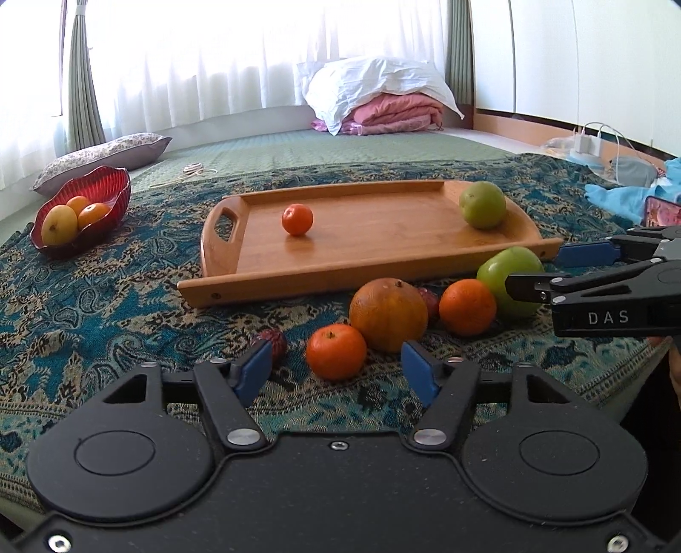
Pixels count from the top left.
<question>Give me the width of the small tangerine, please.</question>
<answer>3.6 cm</answer>
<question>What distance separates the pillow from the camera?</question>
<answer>100.6 cm</answer>
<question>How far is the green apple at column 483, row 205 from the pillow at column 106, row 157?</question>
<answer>137.6 cm</answer>
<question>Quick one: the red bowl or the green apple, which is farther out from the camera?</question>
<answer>the red bowl</answer>
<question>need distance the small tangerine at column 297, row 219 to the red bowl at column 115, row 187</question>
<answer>41.9 cm</answer>
